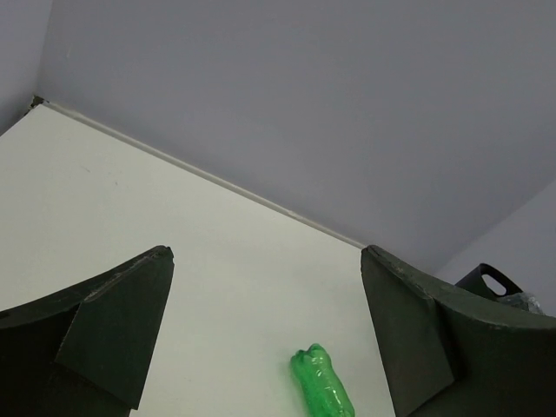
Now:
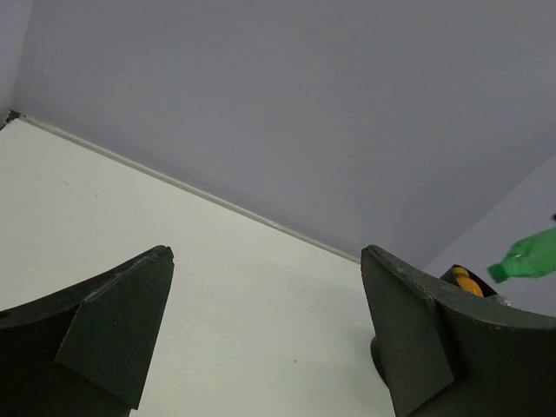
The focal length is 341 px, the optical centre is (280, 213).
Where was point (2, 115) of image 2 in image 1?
[26, 101]
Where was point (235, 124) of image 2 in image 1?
[253, 112]
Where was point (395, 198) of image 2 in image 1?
[416, 190]
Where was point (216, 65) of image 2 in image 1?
[235, 51]
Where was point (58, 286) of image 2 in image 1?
[76, 270]
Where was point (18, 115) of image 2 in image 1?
[42, 100]
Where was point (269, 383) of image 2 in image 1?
[280, 373]
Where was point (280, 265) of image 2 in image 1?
[295, 255]
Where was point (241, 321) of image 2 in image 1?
[254, 310]
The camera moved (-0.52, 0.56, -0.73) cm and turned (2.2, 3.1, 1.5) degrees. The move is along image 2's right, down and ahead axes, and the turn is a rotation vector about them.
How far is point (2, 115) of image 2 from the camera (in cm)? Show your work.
Match in image 1: (26, 101)
Lens distortion: small
With the camera's turn undone = (26, 101) rotated by (-2.2, -3.1, -1.5) degrees = (-3, 118)
Disparity in x = -3 - 2 = -5 px, too small to triangulate
Estimated depth: about 64.9 cm
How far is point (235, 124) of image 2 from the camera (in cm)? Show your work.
Match in image 1: (253, 112)
Lens distortion: small
With the camera's turn undone = (253, 112) rotated by (-2.2, -3.1, -1.5) degrees = (232, 127)
Disparity in x = 232 - 235 = -3 px, too small to triangulate
Estimated depth: about 75.3 cm
